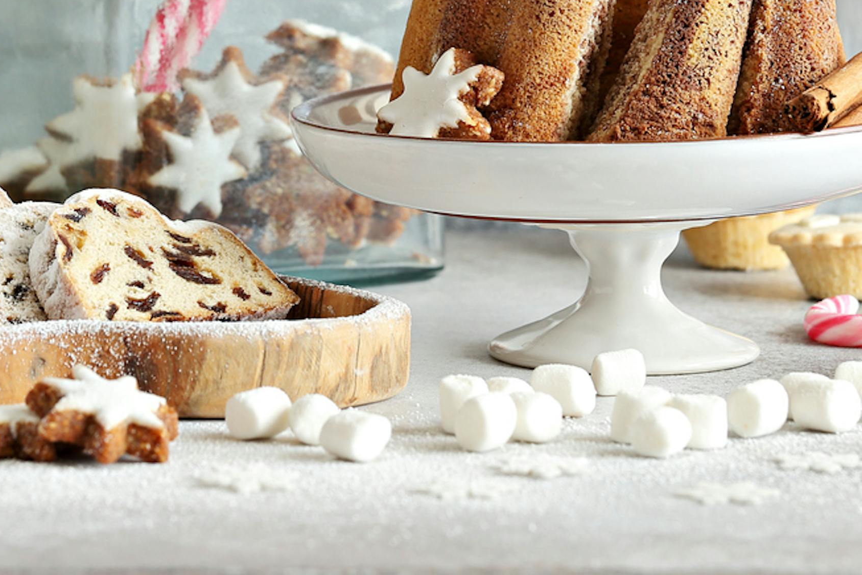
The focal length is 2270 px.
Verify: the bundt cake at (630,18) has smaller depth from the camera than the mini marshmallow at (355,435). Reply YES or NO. NO.
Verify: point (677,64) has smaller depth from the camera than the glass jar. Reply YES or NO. YES.
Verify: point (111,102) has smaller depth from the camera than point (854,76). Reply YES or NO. NO.
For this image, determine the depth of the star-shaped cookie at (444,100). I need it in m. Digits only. 0.793
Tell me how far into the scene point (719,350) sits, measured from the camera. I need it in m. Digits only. 0.831
